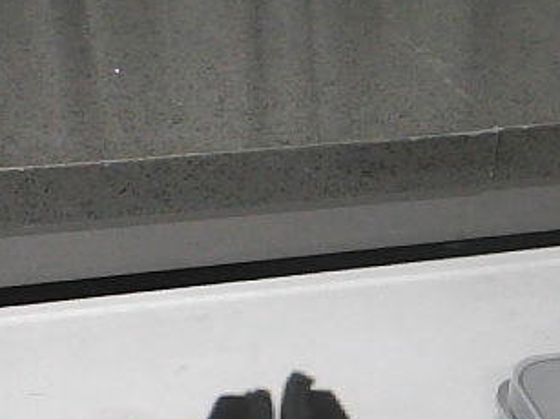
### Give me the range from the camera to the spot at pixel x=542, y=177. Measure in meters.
0.598 meters

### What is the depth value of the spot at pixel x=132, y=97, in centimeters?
61.2 centimeters

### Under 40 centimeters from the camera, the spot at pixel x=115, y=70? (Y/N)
N

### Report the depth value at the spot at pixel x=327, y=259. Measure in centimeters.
60.5 centimeters

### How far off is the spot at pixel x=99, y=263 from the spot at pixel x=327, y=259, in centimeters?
15.2 centimeters

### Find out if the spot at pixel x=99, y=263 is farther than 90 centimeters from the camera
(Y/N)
N

